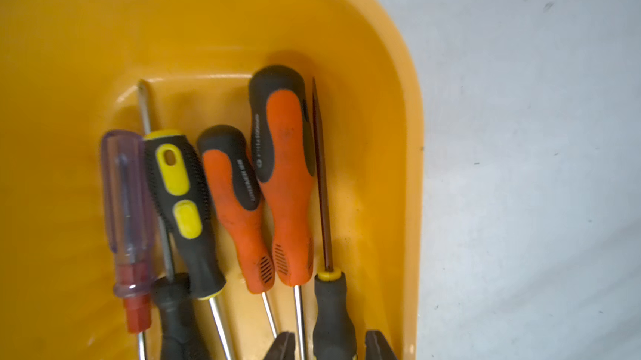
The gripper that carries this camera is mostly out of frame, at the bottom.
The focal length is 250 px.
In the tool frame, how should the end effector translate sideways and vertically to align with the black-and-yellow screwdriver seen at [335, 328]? Right: 0.2 cm / down: 3.0 cm.
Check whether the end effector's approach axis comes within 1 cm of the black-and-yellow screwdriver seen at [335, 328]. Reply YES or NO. NO.
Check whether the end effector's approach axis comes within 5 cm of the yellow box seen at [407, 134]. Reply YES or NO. NO.
